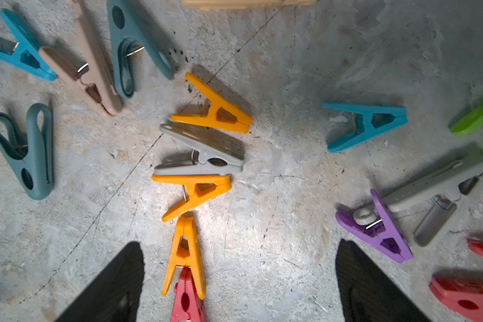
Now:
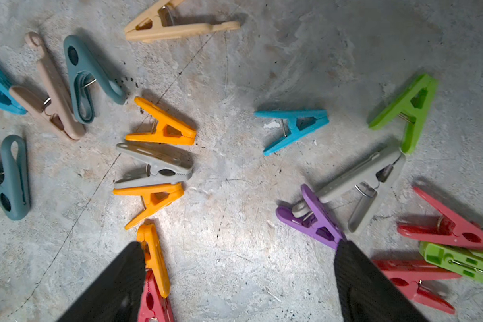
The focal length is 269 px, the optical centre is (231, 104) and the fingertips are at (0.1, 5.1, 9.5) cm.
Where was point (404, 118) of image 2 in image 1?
out of view
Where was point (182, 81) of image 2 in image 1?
[240, 60]
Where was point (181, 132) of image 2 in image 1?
[236, 118]
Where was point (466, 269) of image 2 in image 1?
out of view
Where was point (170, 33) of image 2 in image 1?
[236, 2]
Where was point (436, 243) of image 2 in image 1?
out of view
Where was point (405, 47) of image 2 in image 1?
out of view
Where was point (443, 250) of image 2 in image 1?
out of view
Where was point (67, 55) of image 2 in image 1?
[111, 16]
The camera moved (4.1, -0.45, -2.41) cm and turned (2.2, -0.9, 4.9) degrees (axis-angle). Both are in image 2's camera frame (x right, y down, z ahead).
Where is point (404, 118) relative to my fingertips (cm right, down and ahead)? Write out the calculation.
Match in image 1: out of view, so can't triangulate
Depth by eye ~ 17.6 cm
Right of the camera = (x - centre x) * depth / focal length = (404 - 231) * 17.6 / 269 = 11.3 cm
Down from the camera = (y - centre y) * depth / focal length = (118 - 104) * 17.6 / 269 = 0.9 cm
From the fingertips = (right, down, depth) - fingertips = (11.3, 0.9, 17.6) - (0.1, 5.1, 9.5) = (11.2, -4.2, 8.1) cm
Between the fingers? no
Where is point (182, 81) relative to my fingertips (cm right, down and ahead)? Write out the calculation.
Match in image 1: (240, 60)
Lens distortion: small
Corrected for the turn = (240, 60) rotated by (-2.2, 0.9, -4.9) degrees = (241, 70)
Parallax in x = 241 - 182 = 59 px
Pixels from centre = 241 - 231 = 10 px
Depth = (focal length * move right - pixels from centre * move ahead) / parallax = (269 * 4.1 - 10 * (-2.41)) / 59 = (1102.9 - (-24.1)) / 59 = 1127 / 59 = 19.1 cm
Right of the camera = (x - centre x) * depth / focal length = (182 - 231) * 19.1 / 269 = -3.5 cm
Down from the camera = (y - centre y) * depth / focal length = (81 - 104) * 19.1 / 269 = -1.6 cm
From the fingertips = (right, down, depth) - fingertips = (-3.5, -1.6, 19.1) - (0.1, 5.1, 9.5) = (-3.6, -6.7, 9.6) cm
Between the fingers? no
